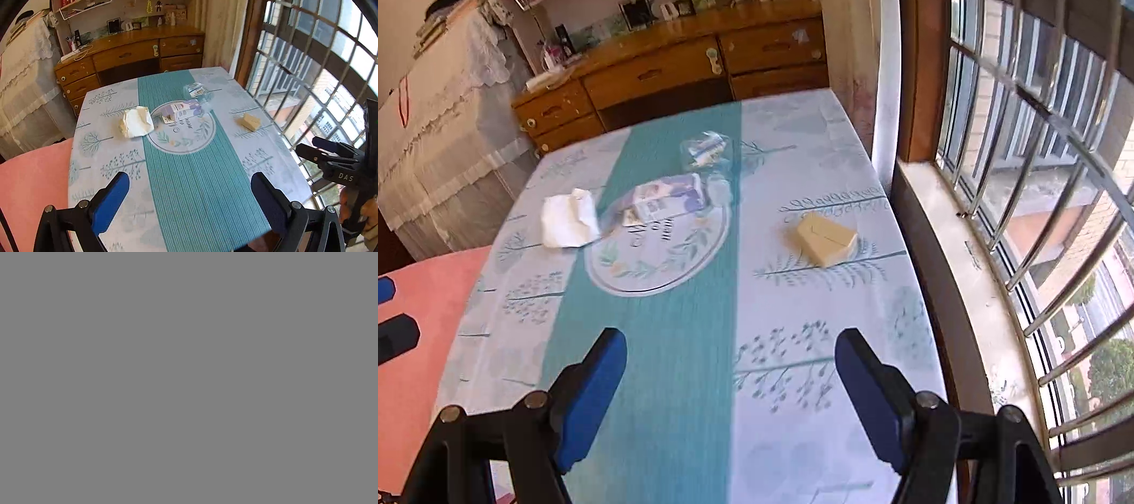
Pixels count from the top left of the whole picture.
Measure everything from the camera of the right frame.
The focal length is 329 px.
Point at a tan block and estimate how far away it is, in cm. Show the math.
Position in the image: (825, 239)
Endpoints: (796, 229), (849, 254)
Apparent size = √((849 − 796)² + (254 − 229)²) = 59 px
Actual size ≈ 6.0 cm
Distance from the camera = focal length × actual size / apparent size = 329 × 6.0 / 59 = 33.5 cm
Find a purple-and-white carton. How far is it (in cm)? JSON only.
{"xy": [665, 198], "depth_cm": 40.2}
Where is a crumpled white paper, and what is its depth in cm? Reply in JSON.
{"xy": [567, 218], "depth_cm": 40.6}
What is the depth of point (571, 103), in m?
1.009
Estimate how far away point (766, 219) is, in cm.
38.3
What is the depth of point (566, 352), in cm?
32.5
